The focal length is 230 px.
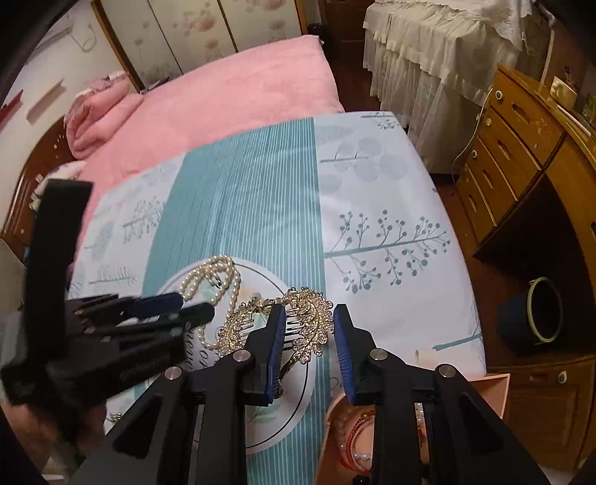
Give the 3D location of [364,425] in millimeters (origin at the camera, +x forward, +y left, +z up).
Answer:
(141, -45, -133)

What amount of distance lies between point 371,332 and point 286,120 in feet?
1.825

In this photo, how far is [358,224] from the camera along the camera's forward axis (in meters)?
0.222

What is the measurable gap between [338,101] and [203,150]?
1.586ft

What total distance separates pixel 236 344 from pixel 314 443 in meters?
0.111

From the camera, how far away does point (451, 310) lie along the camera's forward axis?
6.75 inches

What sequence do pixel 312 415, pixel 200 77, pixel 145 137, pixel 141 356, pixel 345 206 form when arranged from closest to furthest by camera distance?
1. pixel 141 356
2. pixel 312 415
3. pixel 345 206
4. pixel 145 137
5. pixel 200 77

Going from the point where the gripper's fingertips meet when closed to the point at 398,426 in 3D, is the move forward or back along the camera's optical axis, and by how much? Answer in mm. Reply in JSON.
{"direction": "back", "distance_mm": 83}

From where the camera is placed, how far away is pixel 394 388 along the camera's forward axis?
2.42 inches

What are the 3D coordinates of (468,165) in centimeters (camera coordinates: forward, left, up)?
(73.4, -68.2, 38.7)

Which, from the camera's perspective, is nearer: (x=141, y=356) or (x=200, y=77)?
(x=141, y=356)

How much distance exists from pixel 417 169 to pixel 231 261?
0.238 m

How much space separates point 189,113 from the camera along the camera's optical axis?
709mm

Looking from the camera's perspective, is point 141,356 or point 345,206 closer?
point 141,356

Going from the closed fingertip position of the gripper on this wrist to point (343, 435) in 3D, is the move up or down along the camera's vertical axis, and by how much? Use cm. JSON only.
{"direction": "down", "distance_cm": 10.4}

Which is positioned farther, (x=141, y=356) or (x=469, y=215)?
(x=469, y=215)

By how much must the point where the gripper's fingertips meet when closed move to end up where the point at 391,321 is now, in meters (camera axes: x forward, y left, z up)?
(0.050, -0.069, -0.018)

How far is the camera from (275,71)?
748 mm

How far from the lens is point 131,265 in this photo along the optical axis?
25.5 cm

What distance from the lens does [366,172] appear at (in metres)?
0.249

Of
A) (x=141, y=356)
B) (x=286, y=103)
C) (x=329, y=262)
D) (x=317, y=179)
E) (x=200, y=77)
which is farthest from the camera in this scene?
(x=200, y=77)

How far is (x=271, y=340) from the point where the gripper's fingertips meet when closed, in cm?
4.1

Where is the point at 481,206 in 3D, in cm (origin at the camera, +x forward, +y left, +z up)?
(70.8, -69.8, 20.5)

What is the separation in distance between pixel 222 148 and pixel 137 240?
197mm

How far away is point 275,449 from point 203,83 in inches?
58.02

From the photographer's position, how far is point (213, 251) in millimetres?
237

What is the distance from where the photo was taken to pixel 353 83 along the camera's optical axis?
1.571m
